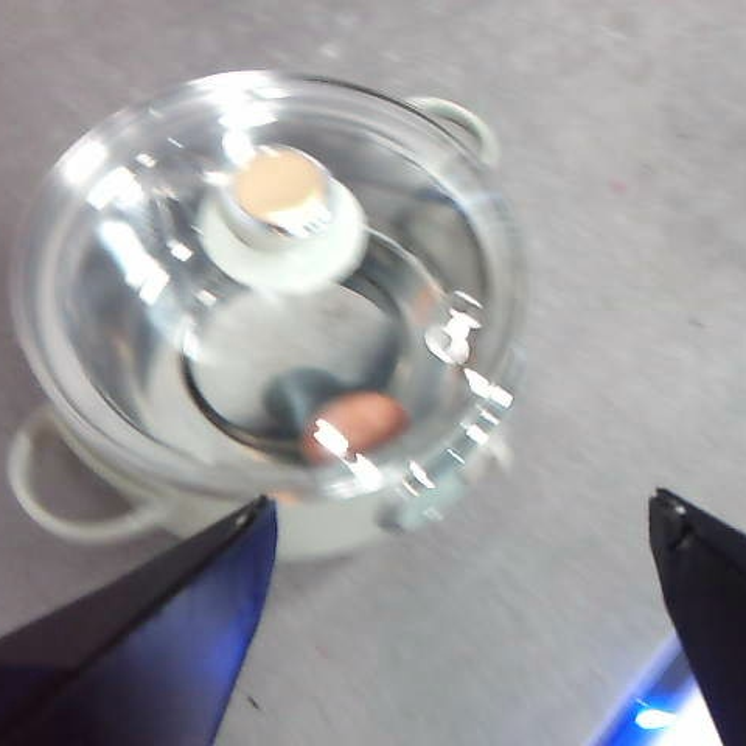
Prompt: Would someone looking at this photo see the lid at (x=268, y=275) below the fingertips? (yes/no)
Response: no

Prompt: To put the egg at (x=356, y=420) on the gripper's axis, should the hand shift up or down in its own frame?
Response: down

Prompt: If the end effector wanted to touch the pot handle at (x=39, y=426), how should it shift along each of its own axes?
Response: left by 0.189 m / down by 0.061 m / forward by 0.173 m

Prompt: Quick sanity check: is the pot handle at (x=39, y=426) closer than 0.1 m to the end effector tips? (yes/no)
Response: no

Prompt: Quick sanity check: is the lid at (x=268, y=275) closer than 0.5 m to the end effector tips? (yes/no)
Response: yes

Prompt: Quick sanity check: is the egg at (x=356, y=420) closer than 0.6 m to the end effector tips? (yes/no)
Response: yes

